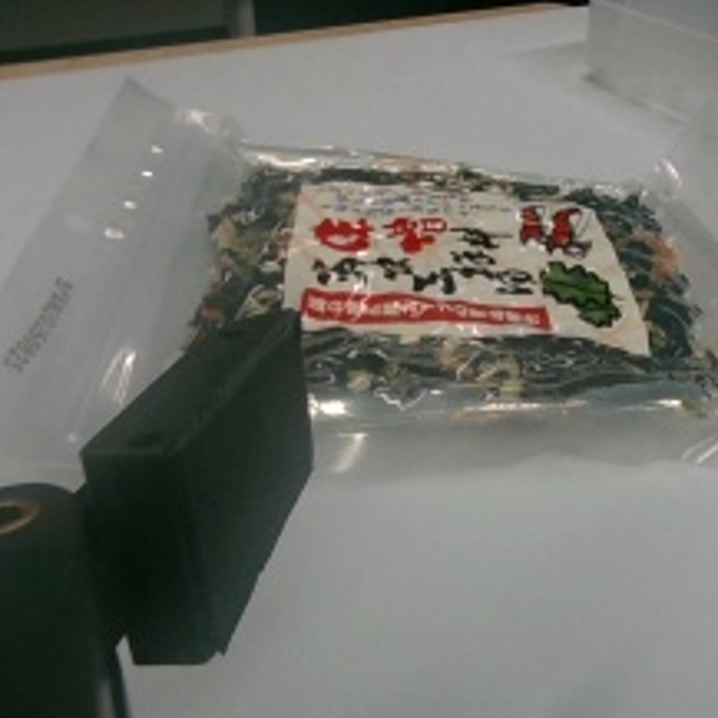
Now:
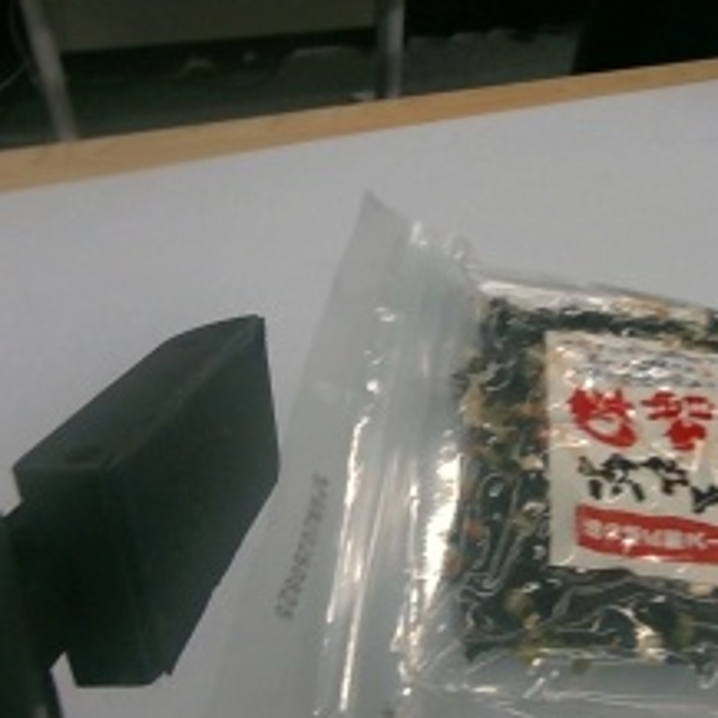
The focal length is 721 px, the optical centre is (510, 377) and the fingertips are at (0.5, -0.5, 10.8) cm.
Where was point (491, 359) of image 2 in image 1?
[247, 204]
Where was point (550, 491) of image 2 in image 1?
[284, 284]
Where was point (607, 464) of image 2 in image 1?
[338, 264]
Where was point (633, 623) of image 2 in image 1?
[345, 366]
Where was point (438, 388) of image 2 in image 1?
[195, 226]
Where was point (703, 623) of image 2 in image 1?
[408, 361]
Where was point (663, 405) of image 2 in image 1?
[401, 226]
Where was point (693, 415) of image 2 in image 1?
[426, 230]
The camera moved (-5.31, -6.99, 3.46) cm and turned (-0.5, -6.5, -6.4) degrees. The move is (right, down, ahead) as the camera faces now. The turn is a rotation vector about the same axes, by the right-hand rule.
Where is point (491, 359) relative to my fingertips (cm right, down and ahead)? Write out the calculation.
Match in image 1: (247, 204)
Lens distortion: small
With the camera's turn undone = (247, 204) rotated by (0.5, 6.5, 6.4) degrees = (356, 180)
Shift in y = 180 - 359 = -179 px
Pixels from centre = 180 - 377 = -197 px
Depth = (focal length · move down - pixels from centre · move ahead) / shift = (721 · (-6.99) - (-197) · 3.46) / (-179) = (-5039.79 - (-681.62)) / (-179) = -4358.17 / (-179) = 24.3 cm
Right of the camera = (x - centre x) · depth / focal length = (491 - 510) · 24.3 / 721 = -0.6 cm
Down from the camera = (y - centre y) · depth / focal length = (359 - 377) · 24.3 / 721 = -0.6 cm
Offset = (right, down, depth) - fingertips = (-0.6, -0.6, 24.3) - (0.5, -0.5, 10.8) = (-1.1, -0.1, 13.5) cm
Is that point where the fingertips would close? no
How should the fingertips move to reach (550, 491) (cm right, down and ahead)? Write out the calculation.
Match in image 1: (284, 284)
Lens distortion: small
With the camera's turn undone = (284, 284) rotated by (0.5, 6.5, 6.4) degrees = (382, 261)
Shift in y = 261 - 491 = -230 px
Pixels from centre = 261 - 377 = -116 px
Depth = (focal length · move down - pixels from centre · move ahead) / shift = (721 · (-6.99) - (-116) · 3.46) / (-230) = (-5039.79 - (-401.36)) / (-230) = -4638.43 / (-230) = 20.2 cm
Right of the camera = (x - centre x) · depth / focal length = (550 - 510) · 20.2 / 721 = 1.1 cm
Down from the camera = (y - centre y) · depth / focal length = (491 - 377) · 20.2 / 721 = 3.2 cm
Offset = (right, down, depth) - fingertips = (1.1, 3.2, 20.2) - (0.5, -0.5, 10.8) = (0.6, 3.7, 9.4) cm
Is that point where the fingertips would close? no
